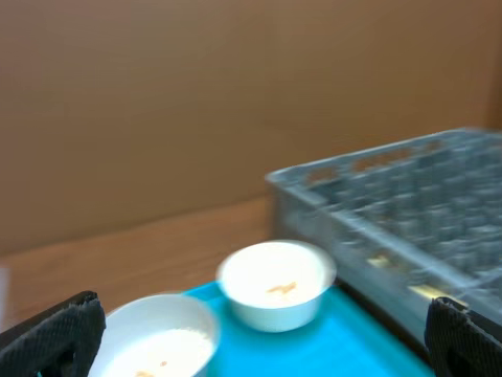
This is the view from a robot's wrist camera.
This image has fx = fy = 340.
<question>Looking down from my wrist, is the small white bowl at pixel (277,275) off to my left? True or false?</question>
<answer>false</answer>
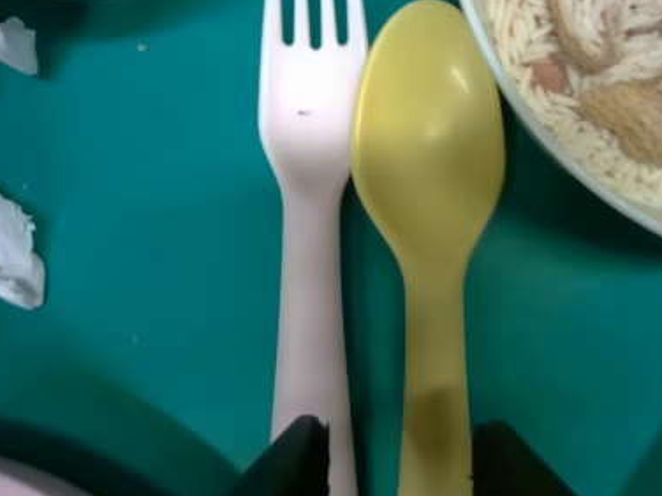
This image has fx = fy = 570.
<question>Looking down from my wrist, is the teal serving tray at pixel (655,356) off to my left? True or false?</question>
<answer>false</answer>
